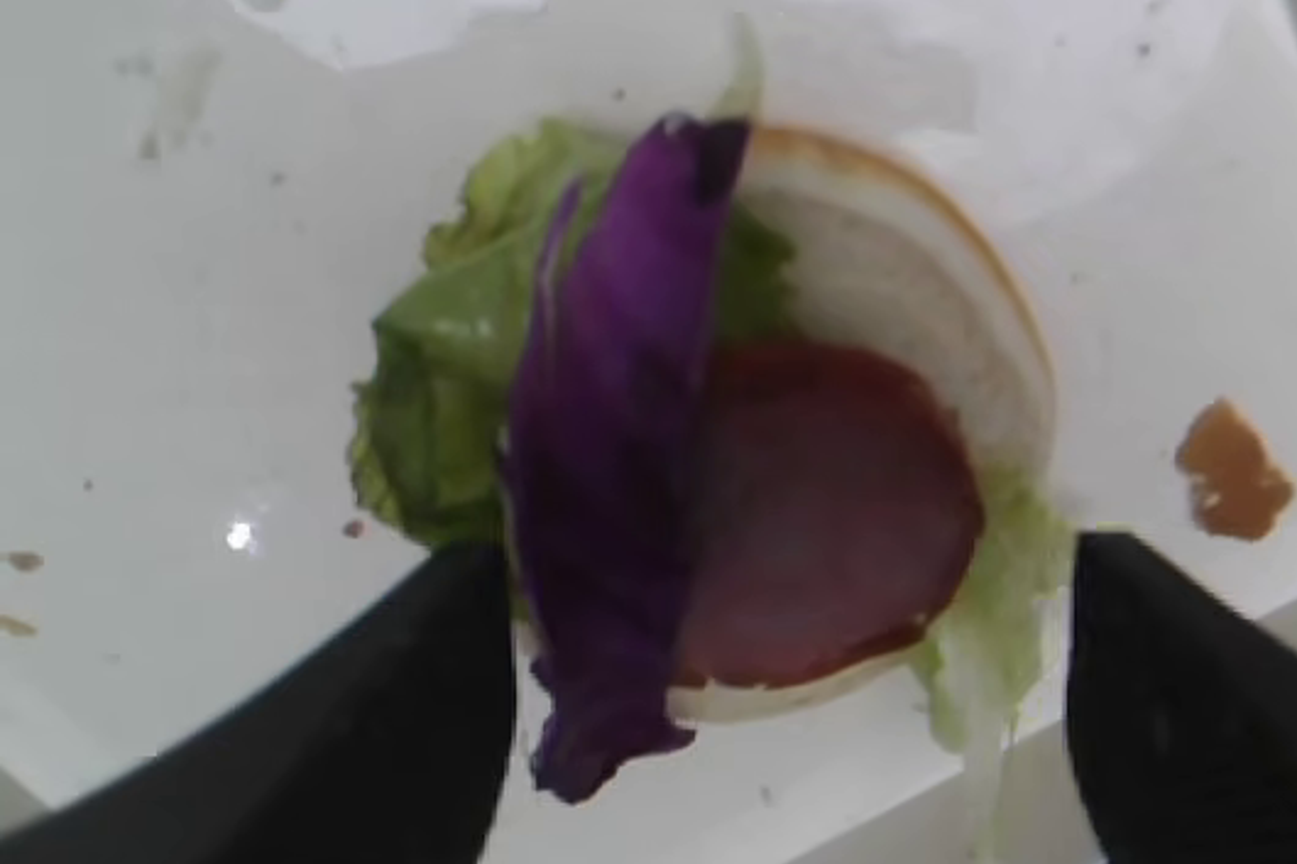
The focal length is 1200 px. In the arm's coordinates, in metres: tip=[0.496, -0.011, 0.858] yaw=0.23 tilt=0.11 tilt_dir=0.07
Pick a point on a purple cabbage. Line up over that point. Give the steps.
Purple cabbage: pixel (615, 441)
Going straight down, the gripper lands at: (766, 482)
Gap right in the image ≈ -0.017 m
Gap up in the image ≈ 0.009 m
Image right, in the arm's axes = (cos(yaw), sin(yaw)) = (cos(0.23), sin(0.23)) = (0.974, 0.228)
Image up, in the arm's axes = (-sin(yaw), cos(yaw)) = (-0.228, 0.974)
Move = gap right × image right + gap up × image up = -0.017 × (0.974, 0.228) + 0.009 × (-0.228, 0.974) = (-0.019, 0.005) m
New position = tip + move = (0.496, -0.011) + (-0.019, 0.005) = (0.477, -0.006) m
Length of the move = √((-0.019)² + 0.005²) = 0.01965 m
Already lined up (within 0.02 m)? 0.01965 < 0.02, so yes
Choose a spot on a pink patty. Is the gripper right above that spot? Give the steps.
Pink patty: pixel (821, 517)
Going straight down, the gripper lands at: (766, 482)
Gap right in the image ≈ 0.008 m
Gap up in the image ≈ -0.007 m
Image right, in the arm's axes = (cos(yaw), sin(yaw)) = (cos(0.23), sin(0.23)) = (0.974, 0.228)
Image up, in the arm's axes = (-sin(yaw), cos(yaw)) = (-0.228, 0.974)
Move = gap right × image right + gap up × image up = 0.008 × (0.974, 0.228) + (-0.007) × (-0.228, 0.974) = (0.009, -0.005) m
New position = tip + move = (0.496, -0.011) + (0.009, -0.005) = (0.505, -0.016) m
Length of the move = √(0.009² + (-0.005)²) = 0.010 m
Lined up (within 0.02 m)? 0.010 < 0.02, so yes
